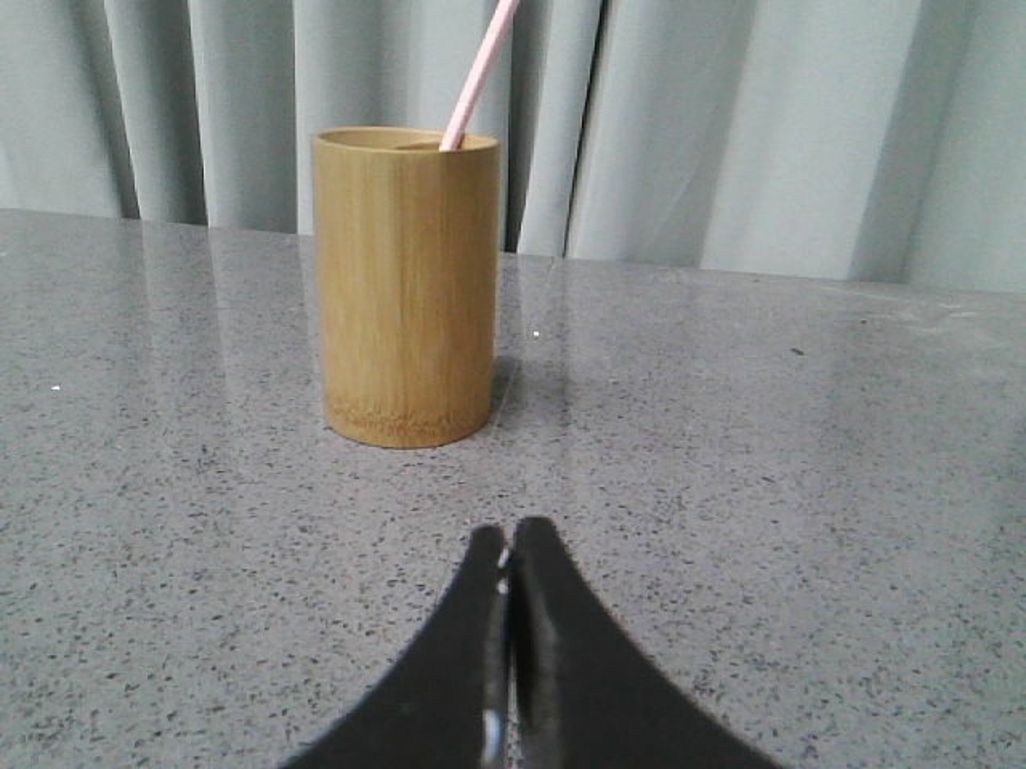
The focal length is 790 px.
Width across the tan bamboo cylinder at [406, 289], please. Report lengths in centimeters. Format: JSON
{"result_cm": 7.4}
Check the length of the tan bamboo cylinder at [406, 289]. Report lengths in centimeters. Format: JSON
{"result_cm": 14.8}
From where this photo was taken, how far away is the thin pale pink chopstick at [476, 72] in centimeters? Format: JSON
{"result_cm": 35.9}
